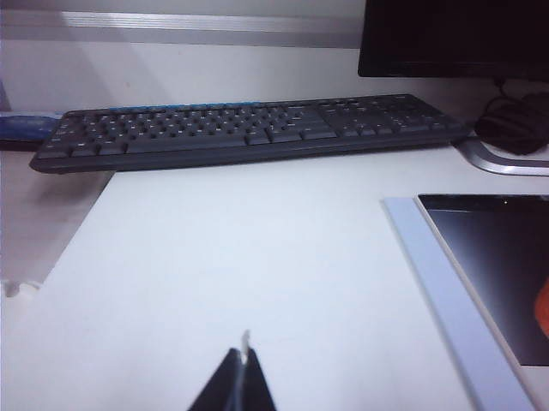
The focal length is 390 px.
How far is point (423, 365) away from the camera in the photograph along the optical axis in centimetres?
20.2

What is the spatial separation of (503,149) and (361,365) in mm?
344

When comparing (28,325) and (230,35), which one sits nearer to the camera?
(28,325)

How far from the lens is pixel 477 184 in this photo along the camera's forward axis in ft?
1.205

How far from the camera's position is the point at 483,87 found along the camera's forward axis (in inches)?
22.56

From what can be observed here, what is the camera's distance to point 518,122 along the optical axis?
42.7cm

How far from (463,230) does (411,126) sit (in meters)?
0.163

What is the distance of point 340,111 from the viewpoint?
459 millimetres

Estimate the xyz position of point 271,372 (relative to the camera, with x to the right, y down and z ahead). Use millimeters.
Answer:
(-5, 83, 196)

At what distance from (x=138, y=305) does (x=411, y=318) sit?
160 millimetres

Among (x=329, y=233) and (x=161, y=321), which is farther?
(x=329, y=233)

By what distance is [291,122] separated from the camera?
431 millimetres

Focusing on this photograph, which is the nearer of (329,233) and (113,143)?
(329,233)

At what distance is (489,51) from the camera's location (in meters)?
0.373

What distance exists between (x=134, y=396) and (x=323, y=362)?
0.093 meters

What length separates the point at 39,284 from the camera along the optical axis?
317mm

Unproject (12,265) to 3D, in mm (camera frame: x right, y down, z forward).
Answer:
(-232, 50, 336)
